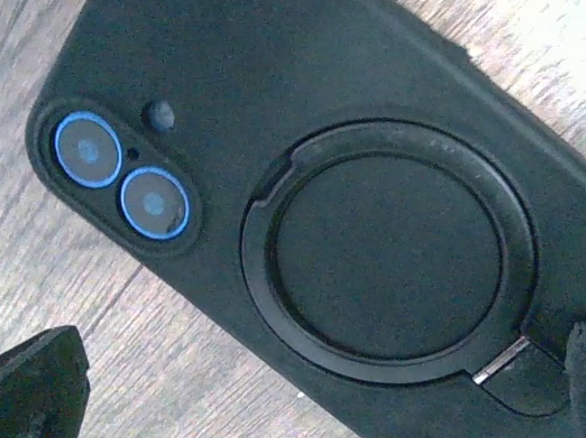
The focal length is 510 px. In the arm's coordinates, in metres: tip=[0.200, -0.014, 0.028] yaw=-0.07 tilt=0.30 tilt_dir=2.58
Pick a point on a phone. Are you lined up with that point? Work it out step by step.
Phone: pixel (307, 160)
Where the gripper would land: (341, 315)
Offset right in the image: about -0.006 m
Offset up in the image: about 0.035 m
Image right, in the arm's axes = (cos(yaw), sin(yaw)) = (cos(-0.07), sin(-0.07)) = (0.998, -0.070)
Image up, in the arm's axes = (-sin(yaw), cos(yaw)) = (0.070, 0.998)
Move = offset right * image right + offset up * image up = -0.006 * (0.998, -0.070) + 0.035 * (0.070, 0.998) = (-0.004, 0.035) m
New position = tip + move = (0.200, -0.014) + (-0.004, 0.035) = (0.196, 0.021) m
Distance to move = sqrt((-0.004)^2 + 0.035^2) = 0.035 m
Lined up (within 0.02 m)? 0.035 >= 0.02, so no
